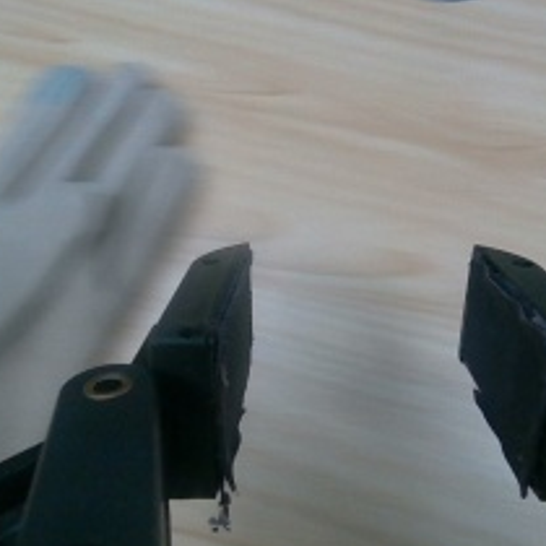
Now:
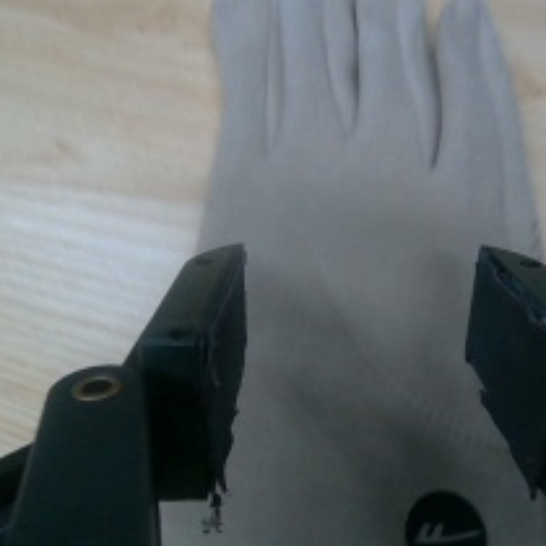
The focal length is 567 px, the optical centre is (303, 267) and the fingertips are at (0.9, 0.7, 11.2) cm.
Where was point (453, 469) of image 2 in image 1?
out of view
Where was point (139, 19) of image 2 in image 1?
[536, 162]
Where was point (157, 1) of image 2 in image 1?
[545, 143]
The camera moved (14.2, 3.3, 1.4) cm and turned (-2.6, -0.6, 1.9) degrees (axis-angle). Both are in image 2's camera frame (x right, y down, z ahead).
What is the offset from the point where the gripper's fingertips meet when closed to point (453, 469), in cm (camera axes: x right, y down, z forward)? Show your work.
In image 1: out of view, so can't triangulate
Depth ≈ 10.0 cm
Right of the camera = (x - centre x) × depth / focal length = (453 - 303) × 10.0 / 567 = 2.6 cm
Down from the camera = (y - centre y) × depth / focal length = (469 - 267) × 10.0 / 567 = 3.6 cm
From the fingertips = (right, down, depth) - fingertips = (2.6, 3.6, 10.0) - (0.9, 0.7, 11.2) = (1.7, 2.9, -1.2) cm
Is that point where the fingertips would close? no
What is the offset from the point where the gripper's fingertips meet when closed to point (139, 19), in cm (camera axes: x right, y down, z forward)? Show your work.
In image 1: (536, 162)
Lens distortion: small
With the camera's turn undone = (536, 162) rotated by (2.6, 0.6, -1.9) degrees = (541, 127)
Shift in x = 541 - 139 = 402 px
Pixels from centre = 541 - 303 = 238 px
Depth = (focal length × move right - pixels from centre × move ahead) / shift = (567 × 14.2 - 238 × 1.4) / 402 = (8051.4 - 333.2) / 402 = 7718.2 / 402 = 19.2 cm
Right of the camera = (x - centre x) × depth / focal length = (139 - 303) × 19.2 / 567 = -5.6 cm
Down from the camera = (y - centre y) × depth / focal length = (19 - 267) × 19.2 / 567 = -8.4 cm
From the fingertips = (right, down, depth) - fingertips = (-5.6, -8.4, 19.2) - (0.9, 0.7, 11.2) = (-6.5, -9.1, 8.0) cm
Is that point where the fingertips would close? no
